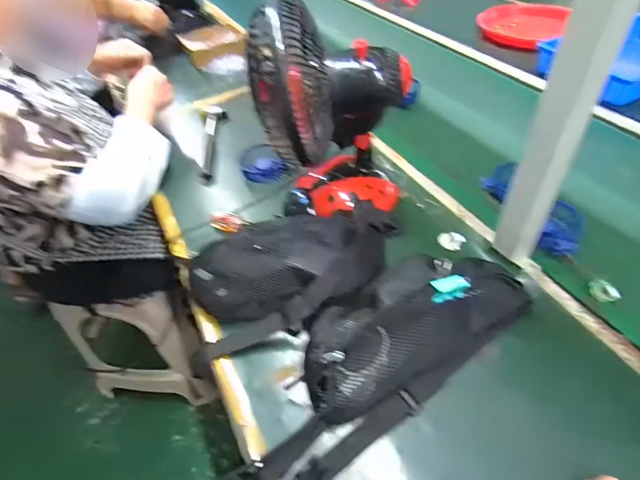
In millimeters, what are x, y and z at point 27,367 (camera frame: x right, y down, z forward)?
(-878, 381, 1254)

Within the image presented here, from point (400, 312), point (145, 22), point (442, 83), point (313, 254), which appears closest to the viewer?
point (400, 312)

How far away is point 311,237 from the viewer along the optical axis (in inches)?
21.93

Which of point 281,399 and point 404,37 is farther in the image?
point 404,37

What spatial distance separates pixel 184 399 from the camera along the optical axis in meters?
1.17

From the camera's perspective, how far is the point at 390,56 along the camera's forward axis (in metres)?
0.48

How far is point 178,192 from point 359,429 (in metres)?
0.52

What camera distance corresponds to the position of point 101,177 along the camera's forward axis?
642 millimetres

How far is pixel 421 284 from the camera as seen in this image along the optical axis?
1.589ft

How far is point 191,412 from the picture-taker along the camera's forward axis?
1.15 metres

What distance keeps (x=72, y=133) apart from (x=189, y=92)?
453 millimetres

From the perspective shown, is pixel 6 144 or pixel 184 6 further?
pixel 184 6

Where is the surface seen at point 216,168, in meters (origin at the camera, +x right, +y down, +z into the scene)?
(-0.202, -0.141, 0.792)

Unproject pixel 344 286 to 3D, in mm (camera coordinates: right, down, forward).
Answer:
(33, 60, 538)

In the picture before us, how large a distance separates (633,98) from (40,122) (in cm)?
110.1

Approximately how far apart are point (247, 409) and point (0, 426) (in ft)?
3.77

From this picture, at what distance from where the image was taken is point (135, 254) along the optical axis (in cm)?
83.6

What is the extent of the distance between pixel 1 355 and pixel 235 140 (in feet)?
3.40

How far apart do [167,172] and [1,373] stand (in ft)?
3.18

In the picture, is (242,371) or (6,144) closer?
(242,371)

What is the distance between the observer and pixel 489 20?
44.35 inches

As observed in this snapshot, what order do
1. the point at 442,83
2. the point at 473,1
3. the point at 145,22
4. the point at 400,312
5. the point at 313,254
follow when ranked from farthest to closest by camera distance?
1. the point at 473,1
2. the point at 145,22
3. the point at 442,83
4. the point at 313,254
5. the point at 400,312

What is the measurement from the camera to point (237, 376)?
493 millimetres
